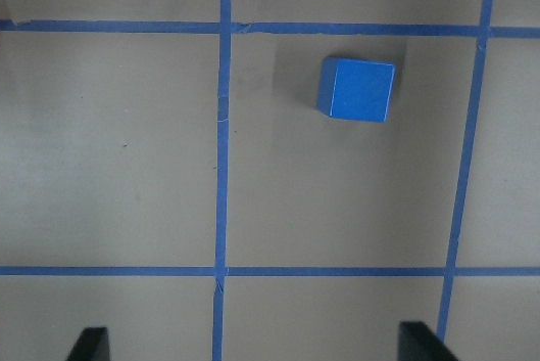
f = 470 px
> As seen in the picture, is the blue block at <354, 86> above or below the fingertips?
above
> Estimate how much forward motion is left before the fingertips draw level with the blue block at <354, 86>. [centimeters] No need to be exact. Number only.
25
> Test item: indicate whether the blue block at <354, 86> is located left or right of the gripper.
right
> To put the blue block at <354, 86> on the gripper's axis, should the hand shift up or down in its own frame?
up
